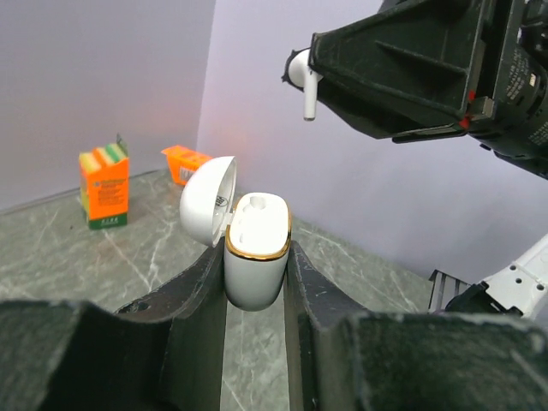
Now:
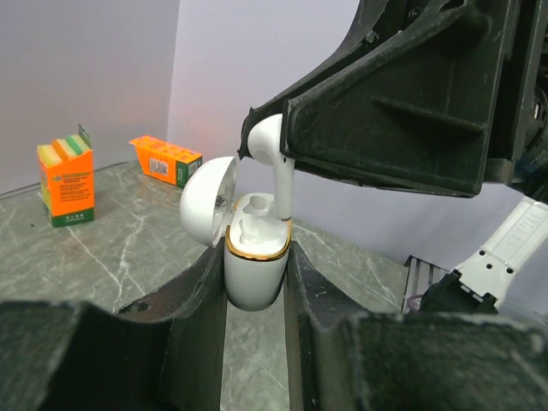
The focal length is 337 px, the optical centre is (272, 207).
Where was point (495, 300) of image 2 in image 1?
[521, 314]
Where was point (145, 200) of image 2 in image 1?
[175, 207]
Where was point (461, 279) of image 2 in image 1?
[487, 291]
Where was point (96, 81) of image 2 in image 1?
[133, 94]
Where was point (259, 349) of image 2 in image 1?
[280, 355]
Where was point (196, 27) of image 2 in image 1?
[228, 44]
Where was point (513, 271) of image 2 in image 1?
[544, 287]
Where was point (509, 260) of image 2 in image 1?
[541, 277]
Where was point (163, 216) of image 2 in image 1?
hidden
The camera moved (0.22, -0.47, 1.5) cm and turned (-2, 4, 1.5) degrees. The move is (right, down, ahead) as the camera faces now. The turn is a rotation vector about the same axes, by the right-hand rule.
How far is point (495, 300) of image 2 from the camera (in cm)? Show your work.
In image 1: (521, 314)
Lens distortion: small
With the camera's turn undone = (521, 314) rotated by (2, -4, -1.5) degrees = (487, 291)
Disparity in y = 291 − 300 = -9 px, too small to triangulate
Depth by eye ≈ 40.5 cm
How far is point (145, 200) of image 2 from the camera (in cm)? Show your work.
In image 1: (175, 207)
Lens distortion: small
With the camera's turn undone = (175, 207) rotated by (2, -4, -1.5) degrees = (149, 198)
Disparity in x = 149 − 145 = 4 px, too small to triangulate
Depth by eye ≈ 71.2 cm
